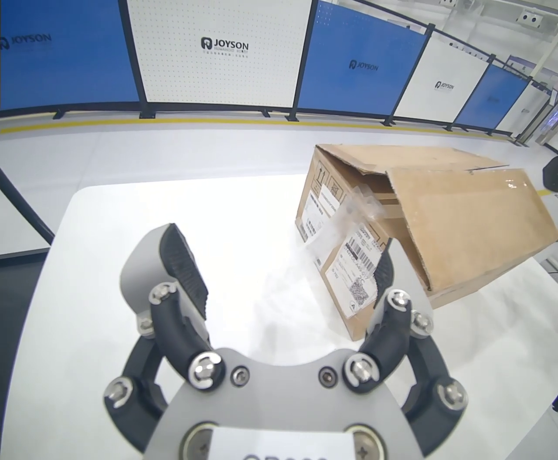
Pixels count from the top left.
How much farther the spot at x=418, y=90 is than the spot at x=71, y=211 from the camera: 237 centimeters.
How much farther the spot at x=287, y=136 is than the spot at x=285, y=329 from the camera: 190 centimeters.
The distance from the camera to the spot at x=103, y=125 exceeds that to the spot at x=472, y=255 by 154 centimeters.
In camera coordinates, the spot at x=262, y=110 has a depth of 229 centimeters.
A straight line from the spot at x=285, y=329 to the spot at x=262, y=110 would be 250 centimeters long.
